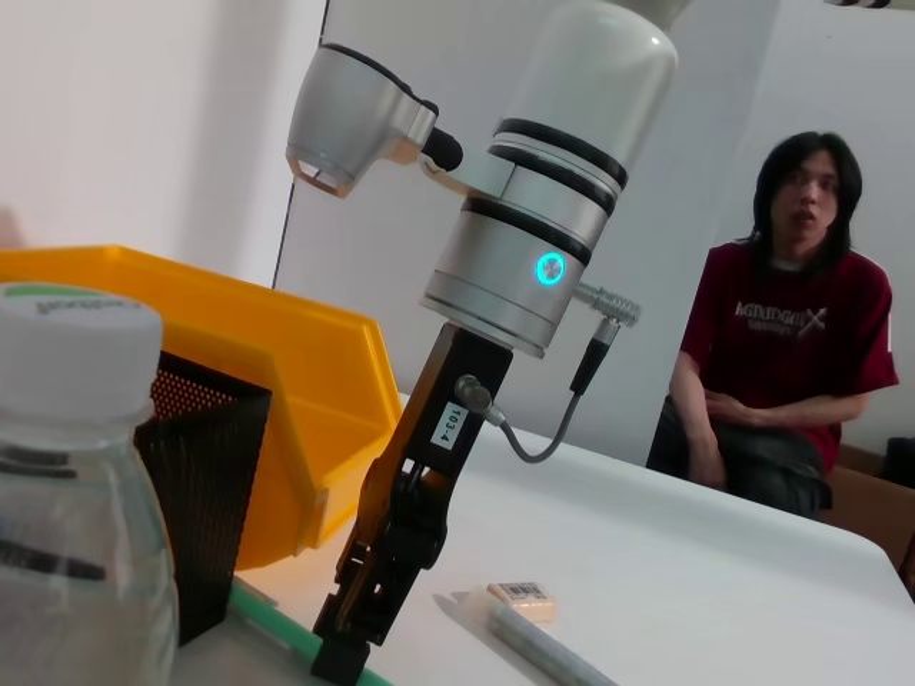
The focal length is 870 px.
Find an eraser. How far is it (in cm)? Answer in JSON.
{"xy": [525, 599], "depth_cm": 46.0}
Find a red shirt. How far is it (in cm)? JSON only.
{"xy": [779, 336], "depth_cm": 211.1}
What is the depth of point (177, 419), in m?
0.319
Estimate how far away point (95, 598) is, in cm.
16.3
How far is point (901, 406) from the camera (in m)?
2.621
